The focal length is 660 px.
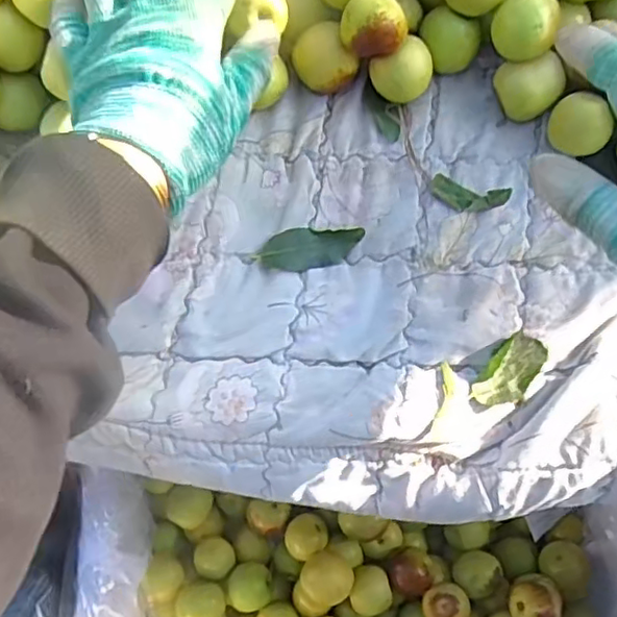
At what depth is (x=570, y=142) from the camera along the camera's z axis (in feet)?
1.25

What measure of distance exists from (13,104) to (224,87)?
164 millimetres

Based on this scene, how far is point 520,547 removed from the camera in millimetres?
548

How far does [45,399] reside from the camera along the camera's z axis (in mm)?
215

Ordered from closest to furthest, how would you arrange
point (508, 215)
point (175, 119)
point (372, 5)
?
point (175, 119) → point (372, 5) → point (508, 215)

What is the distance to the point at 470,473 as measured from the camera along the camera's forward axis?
1.163 feet

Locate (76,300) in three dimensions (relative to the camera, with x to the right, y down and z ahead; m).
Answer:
(-0.081, -0.003, 0.230)

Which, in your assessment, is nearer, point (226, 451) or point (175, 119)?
point (175, 119)

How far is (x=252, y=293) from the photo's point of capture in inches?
14.32

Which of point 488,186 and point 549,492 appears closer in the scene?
point 549,492

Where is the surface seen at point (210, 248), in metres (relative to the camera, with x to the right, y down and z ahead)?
(-0.056, -0.034, 0.373)

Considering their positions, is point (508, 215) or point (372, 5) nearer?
point (372, 5)

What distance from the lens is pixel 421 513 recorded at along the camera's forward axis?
36.3 centimetres

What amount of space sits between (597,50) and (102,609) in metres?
0.45

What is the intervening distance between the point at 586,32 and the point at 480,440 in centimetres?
20.8

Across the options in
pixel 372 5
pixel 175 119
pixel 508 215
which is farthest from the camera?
pixel 508 215

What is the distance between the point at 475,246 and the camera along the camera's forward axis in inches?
14.88

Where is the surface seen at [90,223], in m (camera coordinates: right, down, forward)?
(-0.078, -0.030, 0.235)

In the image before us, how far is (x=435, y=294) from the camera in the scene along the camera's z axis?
0.37m

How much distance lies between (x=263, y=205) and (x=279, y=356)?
0.294ft

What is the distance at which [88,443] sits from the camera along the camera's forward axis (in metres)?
0.35

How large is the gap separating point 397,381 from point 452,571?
258mm
